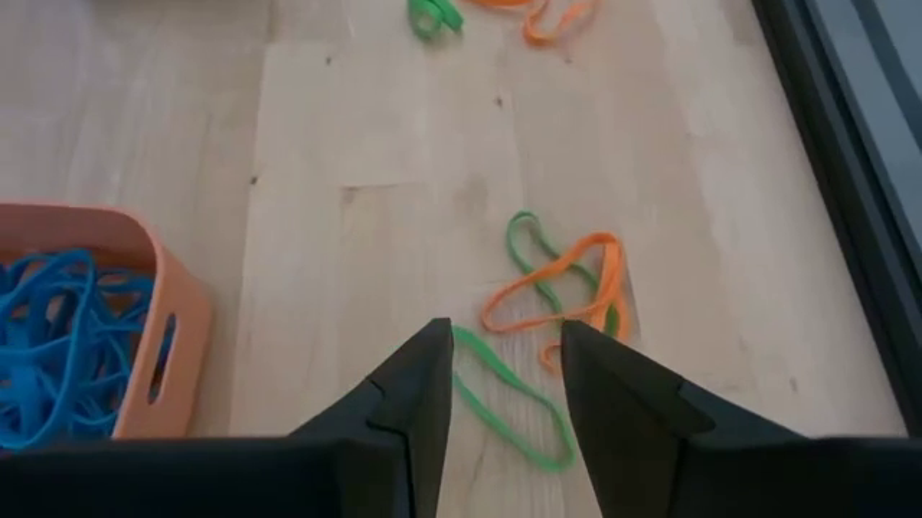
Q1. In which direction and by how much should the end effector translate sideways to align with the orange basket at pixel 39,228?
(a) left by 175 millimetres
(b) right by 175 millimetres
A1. a

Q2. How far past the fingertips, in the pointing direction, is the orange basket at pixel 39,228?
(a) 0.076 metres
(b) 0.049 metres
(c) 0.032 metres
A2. a

